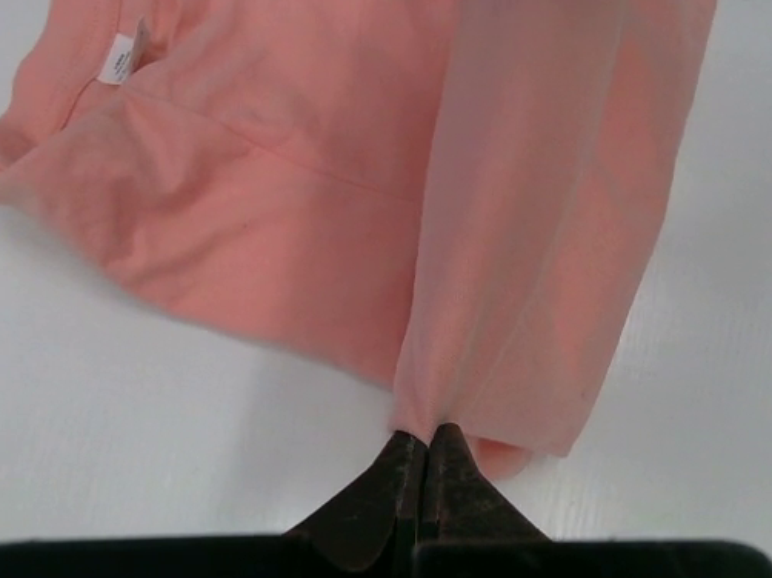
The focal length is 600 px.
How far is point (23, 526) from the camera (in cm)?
25.6
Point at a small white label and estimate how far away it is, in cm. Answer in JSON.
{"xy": [126, 48], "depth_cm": 26.2}
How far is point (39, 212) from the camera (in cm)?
24.3
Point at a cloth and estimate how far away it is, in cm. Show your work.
Location: (403, 185)
Endpoints: (47, 25), (651, 248)
Size in pixels = sqrt((651 - 47)**2 + (248 - 25)**2) = 644 px
Actual size ~ 29.0 cm
Depth = focal length * actual size / size in pixels = 600 * 29.0 / 644 = 27.0 cm
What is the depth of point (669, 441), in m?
0.299
